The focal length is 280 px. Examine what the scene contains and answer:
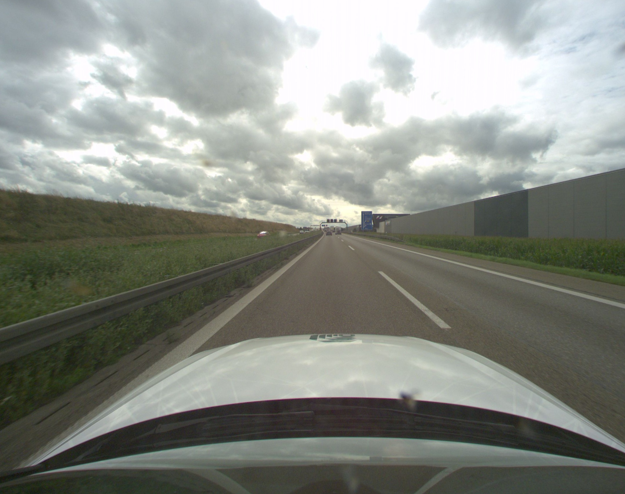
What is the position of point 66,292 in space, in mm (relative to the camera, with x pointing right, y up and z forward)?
(-3006, -540, 3654)

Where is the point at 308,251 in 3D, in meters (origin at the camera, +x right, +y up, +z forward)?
(-0.27, -0.31, 21.41)

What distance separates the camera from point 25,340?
9.18 feet

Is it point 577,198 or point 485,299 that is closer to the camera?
point 485,299

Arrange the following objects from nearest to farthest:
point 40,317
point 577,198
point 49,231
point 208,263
1. point 40,317
2. point 208,263
3. point 49,231
4. point 577,198

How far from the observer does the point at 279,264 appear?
40.2ft

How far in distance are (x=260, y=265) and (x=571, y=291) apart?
906 centimetres

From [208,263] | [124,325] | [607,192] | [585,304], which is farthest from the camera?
[607,192]

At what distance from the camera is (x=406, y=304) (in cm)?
570

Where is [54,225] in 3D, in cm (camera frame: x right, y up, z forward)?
(-2259, 197, 2583)

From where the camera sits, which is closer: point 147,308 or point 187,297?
point 147,308

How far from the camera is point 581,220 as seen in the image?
193 ft

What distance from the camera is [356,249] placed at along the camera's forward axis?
22824 mm

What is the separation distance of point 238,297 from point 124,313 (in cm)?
300

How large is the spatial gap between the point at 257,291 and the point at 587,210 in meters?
80.0

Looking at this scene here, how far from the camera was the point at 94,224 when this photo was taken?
30.0 m

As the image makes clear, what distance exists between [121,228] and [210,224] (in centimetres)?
2550

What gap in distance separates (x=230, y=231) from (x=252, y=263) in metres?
57.2

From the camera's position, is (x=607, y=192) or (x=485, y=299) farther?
(x=607, y=192)

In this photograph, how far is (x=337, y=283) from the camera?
26.6 feet

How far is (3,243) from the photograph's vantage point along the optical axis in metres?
20.4

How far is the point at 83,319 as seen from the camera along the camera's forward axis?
330 centimetres

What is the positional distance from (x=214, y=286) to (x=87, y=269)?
8.49 feet
